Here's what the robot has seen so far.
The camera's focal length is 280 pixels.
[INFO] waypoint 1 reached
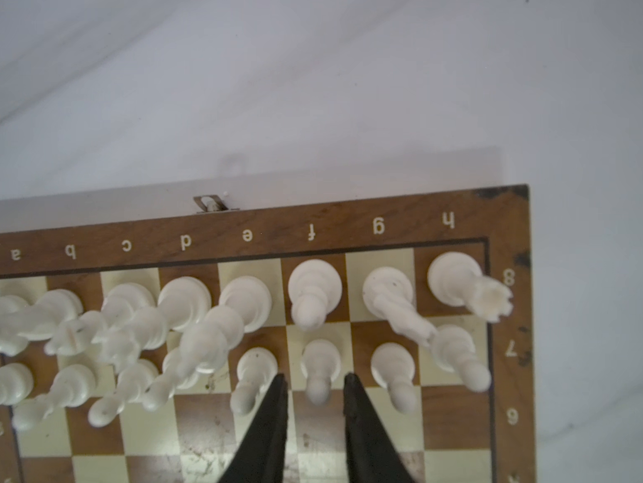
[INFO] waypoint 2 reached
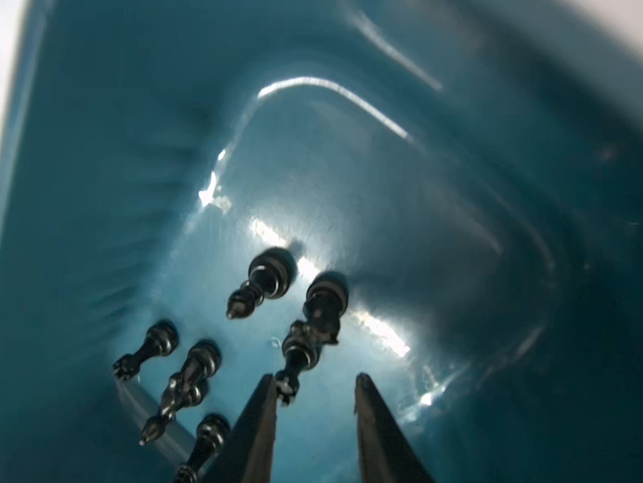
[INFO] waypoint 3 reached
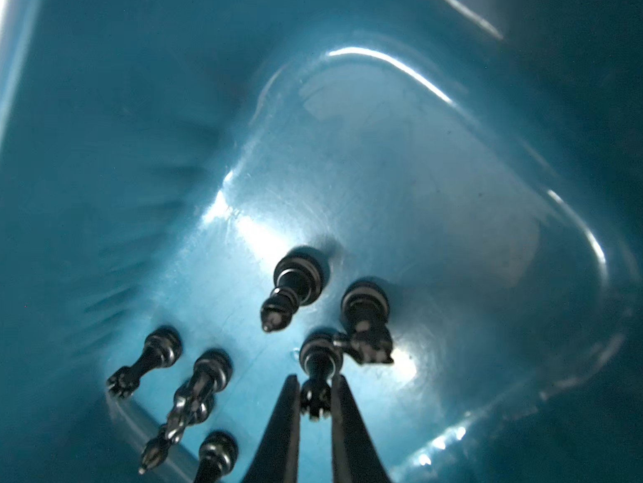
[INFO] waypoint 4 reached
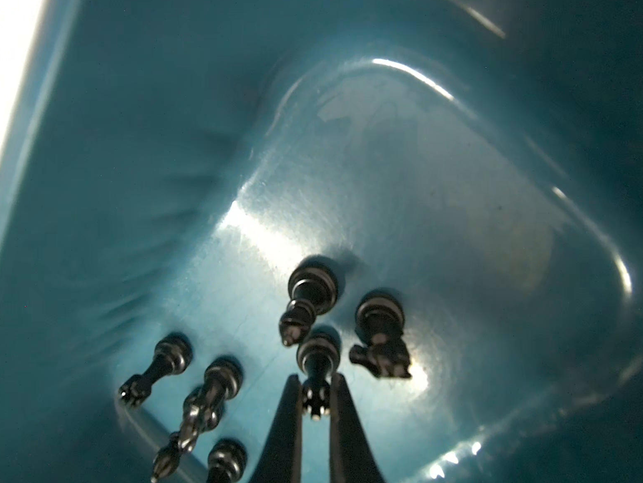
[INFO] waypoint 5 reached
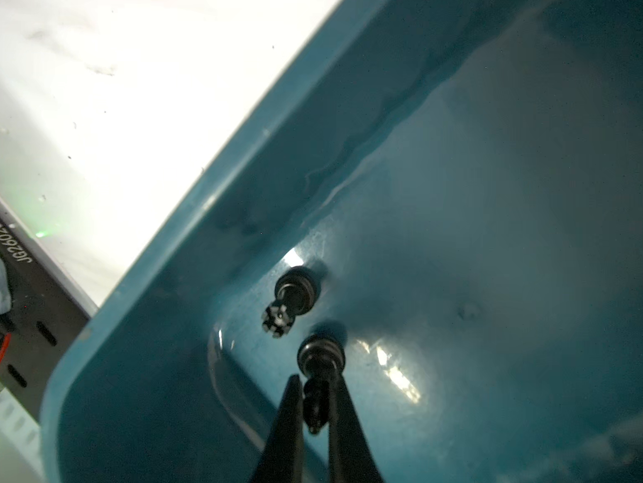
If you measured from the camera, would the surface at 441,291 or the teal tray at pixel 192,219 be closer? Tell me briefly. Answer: The teal tray at pixel 192,219 is nearer the lens.
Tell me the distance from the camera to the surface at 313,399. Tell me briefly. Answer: The surface at 313,399 sits about 95 mm away.
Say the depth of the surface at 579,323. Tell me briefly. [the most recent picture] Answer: The depth is 104 mm.
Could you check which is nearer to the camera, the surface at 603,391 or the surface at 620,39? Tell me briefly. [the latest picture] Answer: I'd say the surface at 620,39.
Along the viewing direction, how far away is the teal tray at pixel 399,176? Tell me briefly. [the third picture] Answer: 94 mm or so.
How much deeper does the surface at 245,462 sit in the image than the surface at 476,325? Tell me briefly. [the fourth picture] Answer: Close to 44 mm.
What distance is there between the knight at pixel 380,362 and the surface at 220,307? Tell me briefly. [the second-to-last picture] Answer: Approximately 75 mm.
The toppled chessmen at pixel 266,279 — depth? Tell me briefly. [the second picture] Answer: Somewhere near 117 mm.
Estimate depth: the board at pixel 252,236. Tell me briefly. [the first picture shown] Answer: I'd estimate 108 mm.
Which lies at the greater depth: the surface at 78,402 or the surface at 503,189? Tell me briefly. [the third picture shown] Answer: I think the surface at 78,402.
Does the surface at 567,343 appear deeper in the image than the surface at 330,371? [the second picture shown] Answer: Nope.
